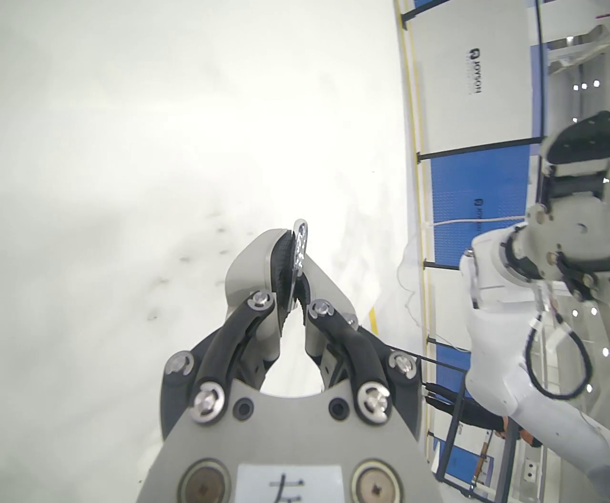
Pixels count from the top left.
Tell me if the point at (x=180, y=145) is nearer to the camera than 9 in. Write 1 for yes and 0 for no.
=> 1
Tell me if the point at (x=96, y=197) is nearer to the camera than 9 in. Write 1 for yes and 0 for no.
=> 1
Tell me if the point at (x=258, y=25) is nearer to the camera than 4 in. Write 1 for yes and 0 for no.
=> 0
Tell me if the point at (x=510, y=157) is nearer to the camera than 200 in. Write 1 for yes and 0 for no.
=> 1
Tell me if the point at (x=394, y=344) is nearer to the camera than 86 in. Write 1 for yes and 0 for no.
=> 0
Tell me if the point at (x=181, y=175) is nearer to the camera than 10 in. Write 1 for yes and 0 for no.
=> 1
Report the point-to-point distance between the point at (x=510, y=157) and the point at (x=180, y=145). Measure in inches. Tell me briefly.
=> Close to 122.8 in.
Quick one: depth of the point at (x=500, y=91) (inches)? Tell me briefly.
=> Maybe 76.9 in.
